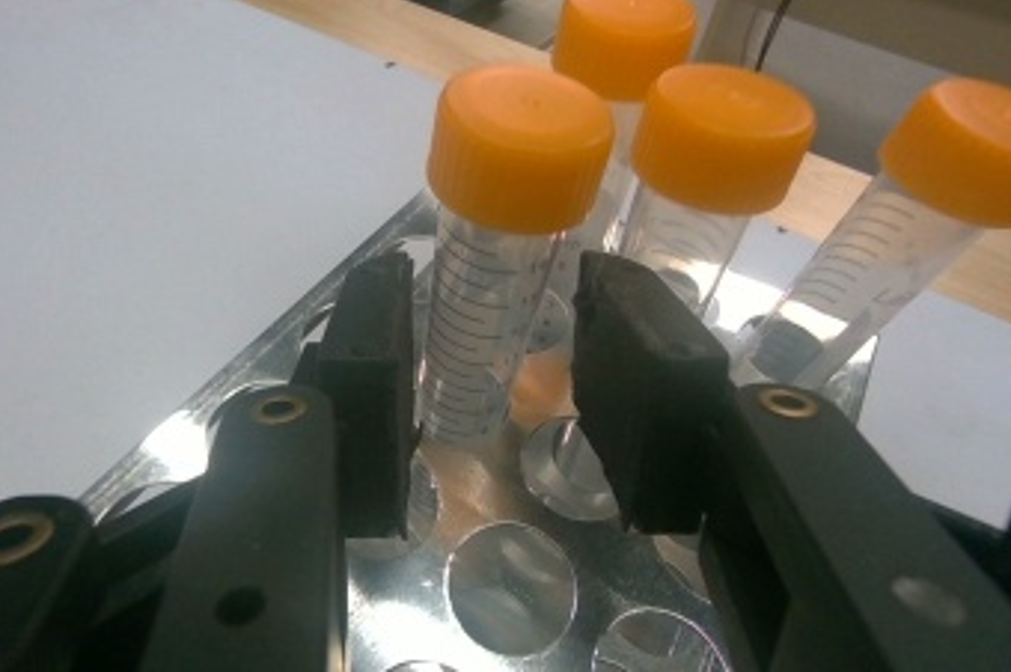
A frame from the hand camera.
Between the orange-capped tube @ [521, 132] and the orange screw cap @ [727, 129], what's the distance?
about 0.025 meters
please estimate depth for the orange-capped tube @ [521, 132]
about 0.069 meters
Width of the orange screw cap @ [727, 129] please.
about 0.019 meters
